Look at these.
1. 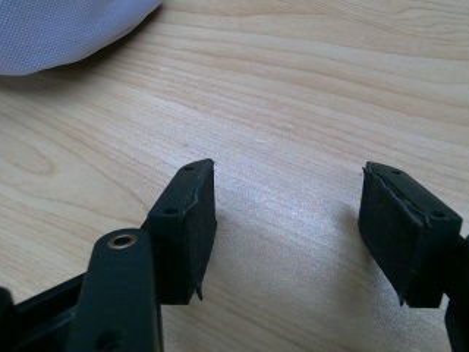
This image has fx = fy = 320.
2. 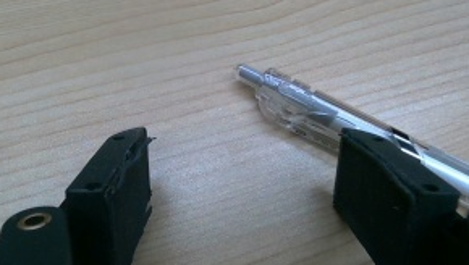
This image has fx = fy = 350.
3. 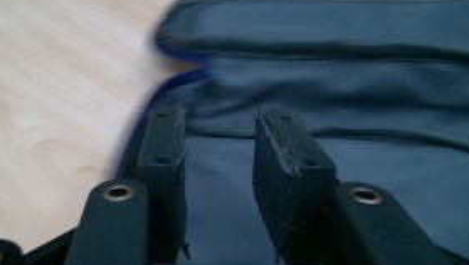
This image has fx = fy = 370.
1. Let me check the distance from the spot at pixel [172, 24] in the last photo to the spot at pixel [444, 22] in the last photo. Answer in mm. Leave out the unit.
152
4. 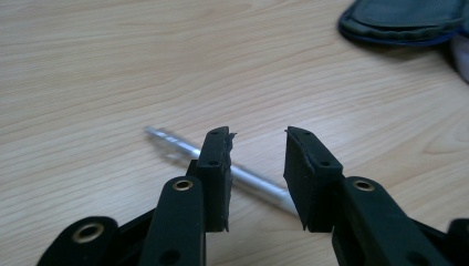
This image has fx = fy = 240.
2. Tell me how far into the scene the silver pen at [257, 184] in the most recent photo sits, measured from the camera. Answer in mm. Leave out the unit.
141
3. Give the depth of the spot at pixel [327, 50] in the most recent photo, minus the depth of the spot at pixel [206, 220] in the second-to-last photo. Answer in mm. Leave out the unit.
69
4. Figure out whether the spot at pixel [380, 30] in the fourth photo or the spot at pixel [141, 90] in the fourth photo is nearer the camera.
spot at pixel [141, 90] in the fourth photo
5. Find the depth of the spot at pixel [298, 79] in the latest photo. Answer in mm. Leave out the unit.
202
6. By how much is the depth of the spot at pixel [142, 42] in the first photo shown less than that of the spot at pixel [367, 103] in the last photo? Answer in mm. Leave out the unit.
34
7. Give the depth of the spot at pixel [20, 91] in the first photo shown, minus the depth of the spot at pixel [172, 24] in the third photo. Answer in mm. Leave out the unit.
-75
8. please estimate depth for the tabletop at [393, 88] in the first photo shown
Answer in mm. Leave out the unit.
133
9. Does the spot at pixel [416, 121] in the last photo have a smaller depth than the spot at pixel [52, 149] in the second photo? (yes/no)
No
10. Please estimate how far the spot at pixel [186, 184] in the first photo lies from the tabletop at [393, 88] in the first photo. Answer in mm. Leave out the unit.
104
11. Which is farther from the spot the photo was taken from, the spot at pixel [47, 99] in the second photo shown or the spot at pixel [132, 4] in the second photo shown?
spot at pixel [132, 4] in the second photo shown
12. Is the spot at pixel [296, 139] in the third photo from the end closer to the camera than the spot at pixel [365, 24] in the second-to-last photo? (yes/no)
Yes
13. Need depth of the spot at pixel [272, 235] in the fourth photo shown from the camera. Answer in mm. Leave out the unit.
129
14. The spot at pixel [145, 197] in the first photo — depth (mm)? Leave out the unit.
115
